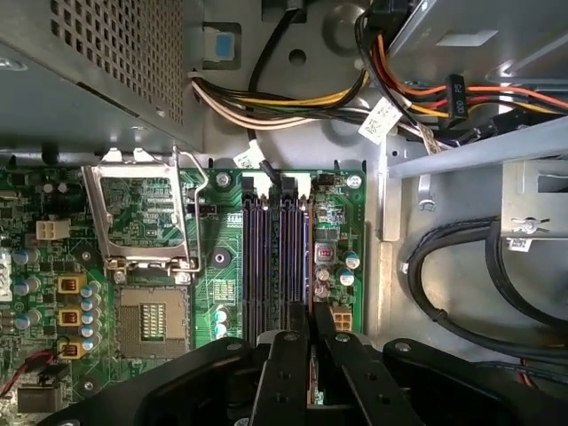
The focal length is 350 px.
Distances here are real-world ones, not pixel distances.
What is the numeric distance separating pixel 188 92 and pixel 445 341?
0.205 metres

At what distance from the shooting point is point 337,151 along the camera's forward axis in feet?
0.667

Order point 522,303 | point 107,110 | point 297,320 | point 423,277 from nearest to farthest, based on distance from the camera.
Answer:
1. point 107,110
2. point 297,320
3. point 522,303
4. point 423,277

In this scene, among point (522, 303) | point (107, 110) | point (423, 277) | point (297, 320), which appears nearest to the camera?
point (107, 110)

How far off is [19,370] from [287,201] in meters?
0.181

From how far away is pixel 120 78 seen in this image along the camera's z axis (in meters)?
0.101

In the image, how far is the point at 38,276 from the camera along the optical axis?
0.641 feet

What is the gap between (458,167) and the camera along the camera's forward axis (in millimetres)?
121

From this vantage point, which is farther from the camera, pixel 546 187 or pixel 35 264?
pixel 35 264

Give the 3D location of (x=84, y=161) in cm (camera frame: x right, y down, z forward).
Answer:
(-11.5, -3.2, 20.1)

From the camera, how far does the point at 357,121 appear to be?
0.192 metres

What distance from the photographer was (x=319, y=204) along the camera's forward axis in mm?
194

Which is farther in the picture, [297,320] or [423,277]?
[423,277]

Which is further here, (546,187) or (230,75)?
(230,75)

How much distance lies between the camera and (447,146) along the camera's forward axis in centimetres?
17.6

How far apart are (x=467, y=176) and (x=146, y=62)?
0.182 m

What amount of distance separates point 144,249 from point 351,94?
5.47 inches

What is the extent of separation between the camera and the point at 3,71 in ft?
0.223

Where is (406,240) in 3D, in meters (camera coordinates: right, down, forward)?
(0.073, 0.014, 0.211)

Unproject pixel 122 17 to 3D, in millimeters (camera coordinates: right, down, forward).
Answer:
(-47, -57, 100)

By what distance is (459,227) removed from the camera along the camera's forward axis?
0.658ft

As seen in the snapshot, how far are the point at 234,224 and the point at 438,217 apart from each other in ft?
0.398

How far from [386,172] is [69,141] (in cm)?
16.1
